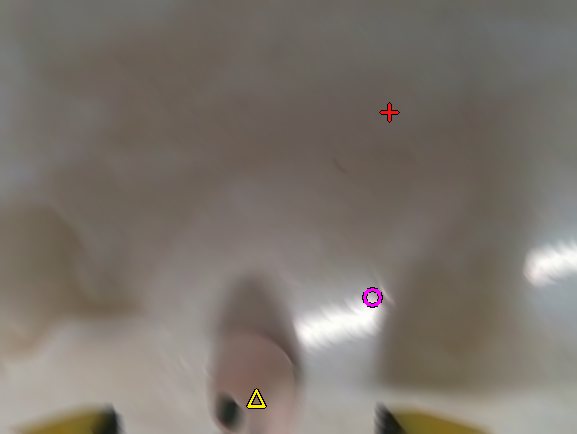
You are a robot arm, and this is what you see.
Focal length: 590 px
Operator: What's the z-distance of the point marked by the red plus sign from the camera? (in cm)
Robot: 8.3 cm
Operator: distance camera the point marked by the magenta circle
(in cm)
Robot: 9.6 cm
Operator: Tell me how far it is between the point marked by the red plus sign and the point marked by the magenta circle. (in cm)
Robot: 3.0 cm
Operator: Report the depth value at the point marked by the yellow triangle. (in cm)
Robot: 9.0 cm
